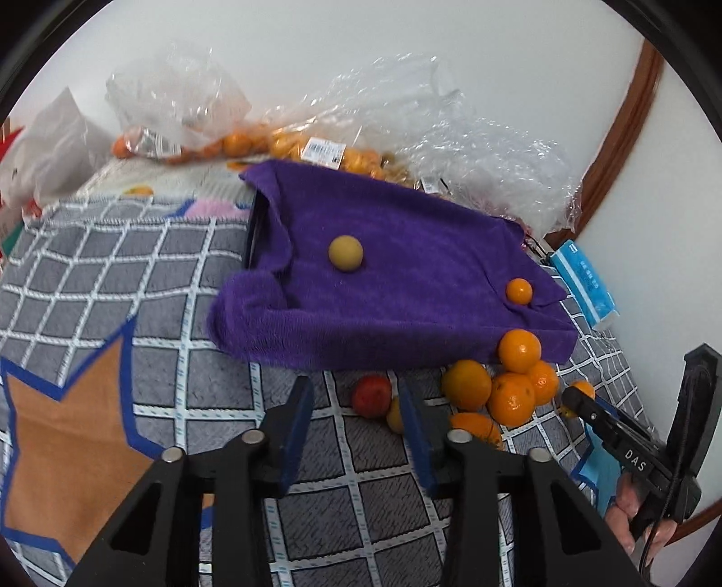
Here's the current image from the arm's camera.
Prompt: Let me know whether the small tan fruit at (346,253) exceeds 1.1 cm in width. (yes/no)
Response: yes

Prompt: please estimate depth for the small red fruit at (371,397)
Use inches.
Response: 5.5 in

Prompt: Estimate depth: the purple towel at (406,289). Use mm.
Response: 227 mm

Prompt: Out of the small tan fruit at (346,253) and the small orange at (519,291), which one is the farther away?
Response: the small orange

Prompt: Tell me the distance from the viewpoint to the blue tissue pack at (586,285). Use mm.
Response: 341 mm

